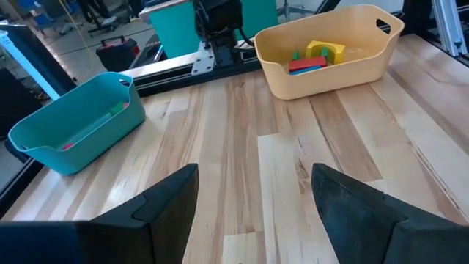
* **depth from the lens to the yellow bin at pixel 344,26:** 42.6 cm
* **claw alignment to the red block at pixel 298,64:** right: 9.7 cm, then up: 2.8 cm
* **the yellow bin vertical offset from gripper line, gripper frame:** up: 9.2 cm
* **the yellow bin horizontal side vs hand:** right
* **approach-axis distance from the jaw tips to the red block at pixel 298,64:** 33.0 cm
